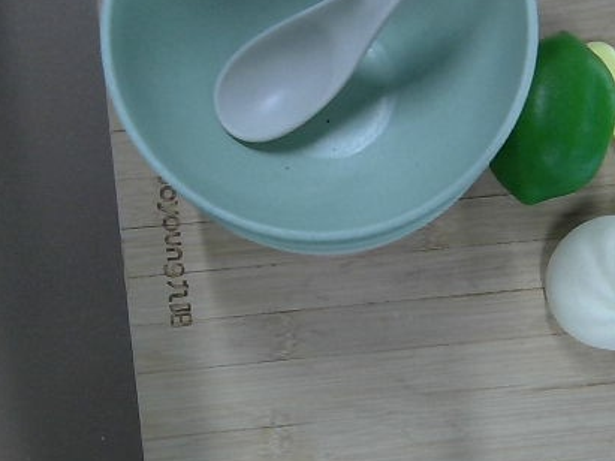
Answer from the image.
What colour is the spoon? White.
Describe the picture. A pale green bowl holding a white spoon sits on a wooden board, with a green pepper-like item and a rounded white object to the right.
Checking: how far is the surface at <9, 252> from my camera right now? I need it in centimetres. Round it. Say it as you would aloud. Thirty-four centimetres.
Which lies at a shorter distance from the camera: the wooden board at pixel <472, 353> or the green bowl at pixel <391, 136>? The green bowl.
20 centimetres: is the surface at <282, 340> farther than that from the camera? True or false? True.
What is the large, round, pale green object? It is a bowl.
Say the depth of the surface at <614, 415>. I need it in centimetres. Round it. Say it as you would aloud. Thirty-one centimetres.
